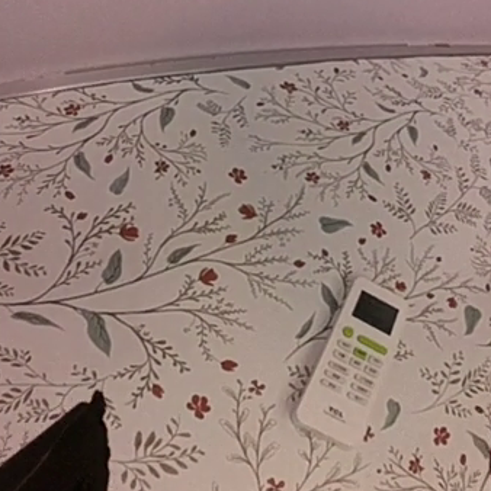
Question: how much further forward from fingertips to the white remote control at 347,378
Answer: about 0.194 m

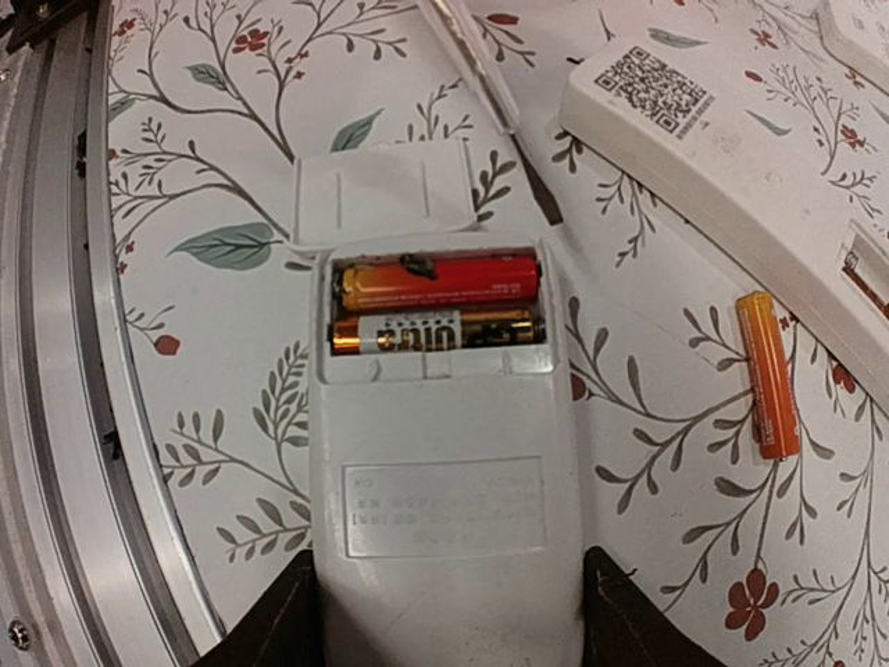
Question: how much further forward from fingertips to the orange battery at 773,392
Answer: about 0.019 m

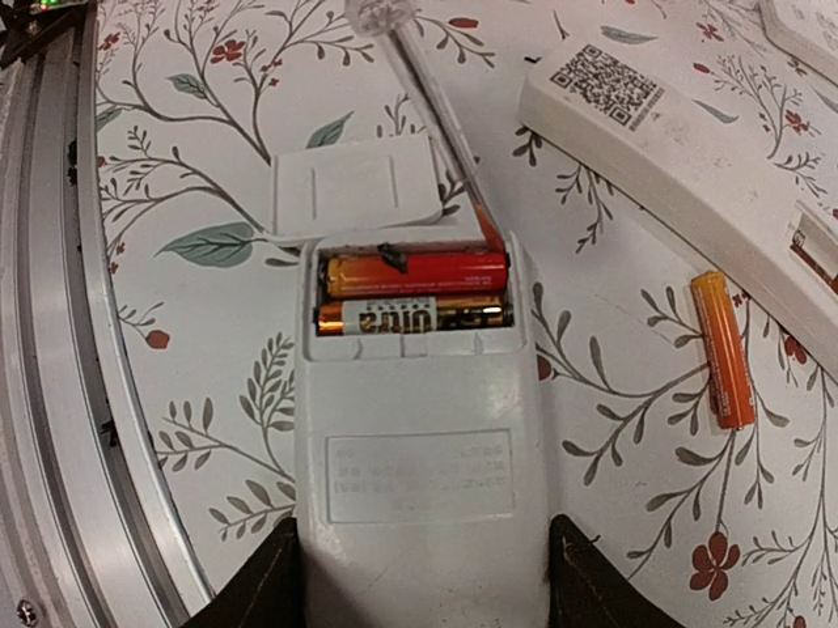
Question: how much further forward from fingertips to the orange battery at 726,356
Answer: about 0.022 m

